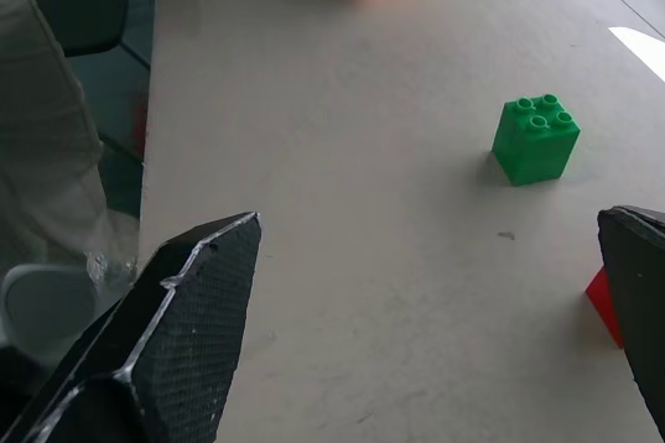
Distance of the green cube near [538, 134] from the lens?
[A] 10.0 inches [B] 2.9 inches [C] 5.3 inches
A
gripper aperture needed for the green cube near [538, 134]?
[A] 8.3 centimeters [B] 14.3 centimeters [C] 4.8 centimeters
C
